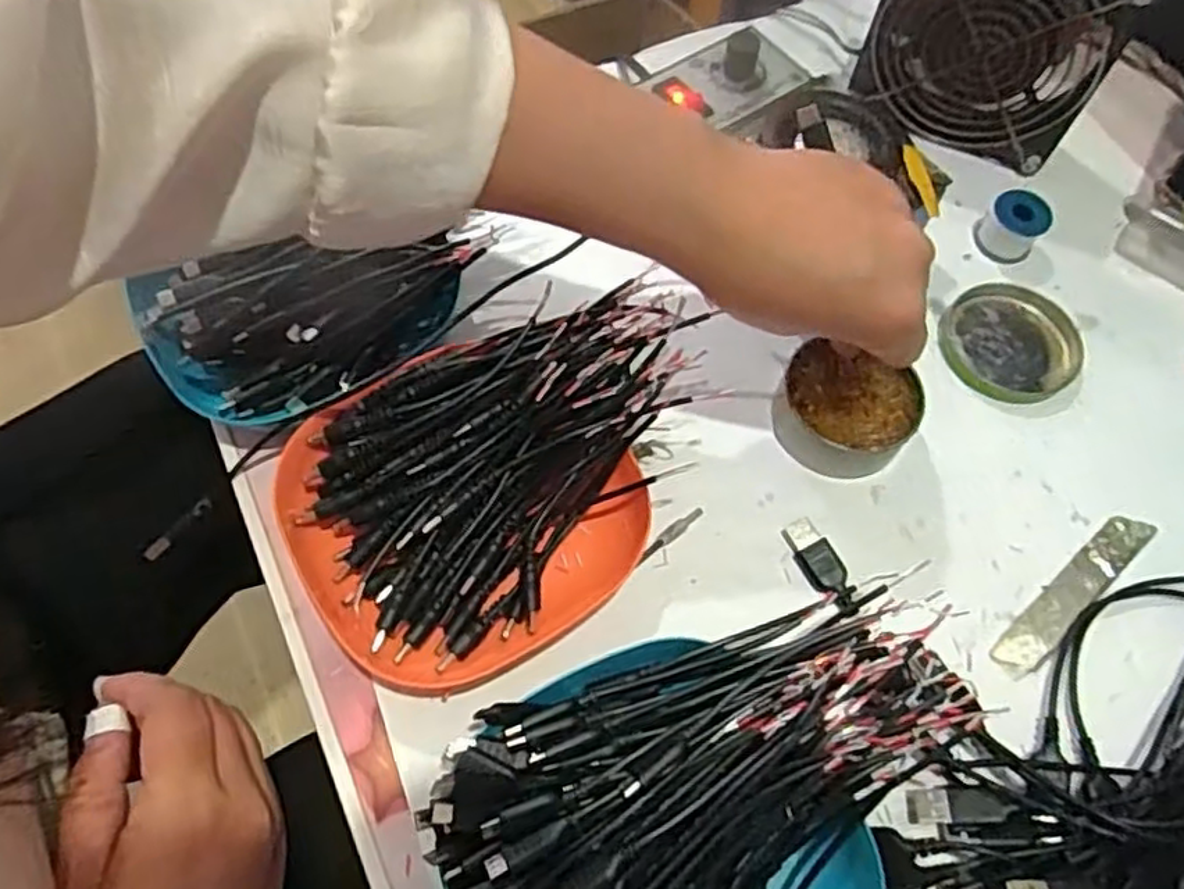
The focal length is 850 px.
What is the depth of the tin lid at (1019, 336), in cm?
43.2
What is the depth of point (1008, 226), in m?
0.441
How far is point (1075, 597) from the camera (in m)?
0.372
